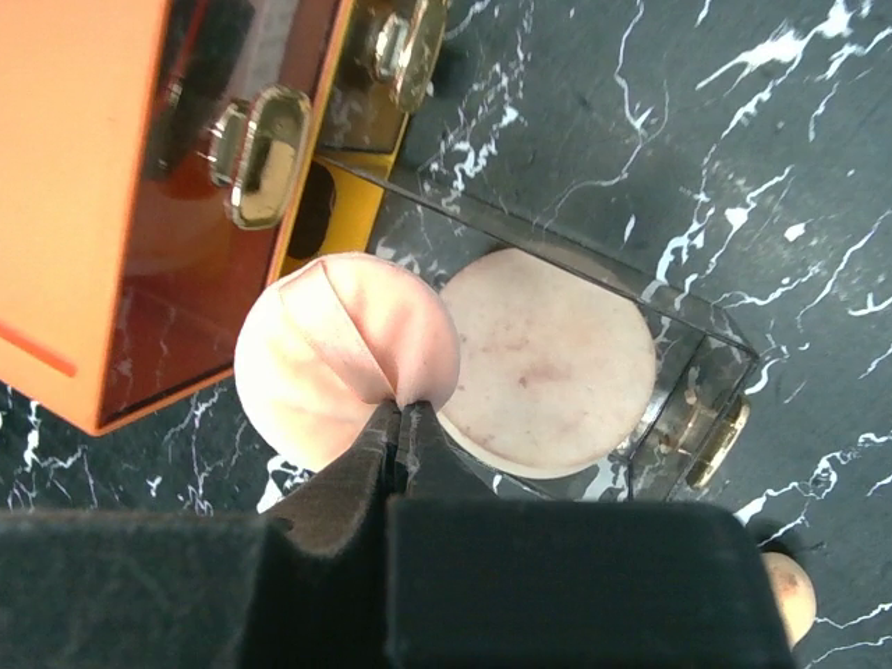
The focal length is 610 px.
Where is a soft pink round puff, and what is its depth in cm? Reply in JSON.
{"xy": [322, 349], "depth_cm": 15.5}
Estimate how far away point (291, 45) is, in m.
0.180
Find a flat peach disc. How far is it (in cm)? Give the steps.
Position in the image: (547, 363)
Opposite edges: (491, 466), (577, 278)
Size in the image = sqrt((577 - 491)^2 + (466 - 278)^2) = 207 px
Real size ≈ 8.0 cm
Depth = focal length * real size / size in the image = 610 * 8.0 / 207 = 23.6 cm
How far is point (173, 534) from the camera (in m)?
0.032
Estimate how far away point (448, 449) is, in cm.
10.9
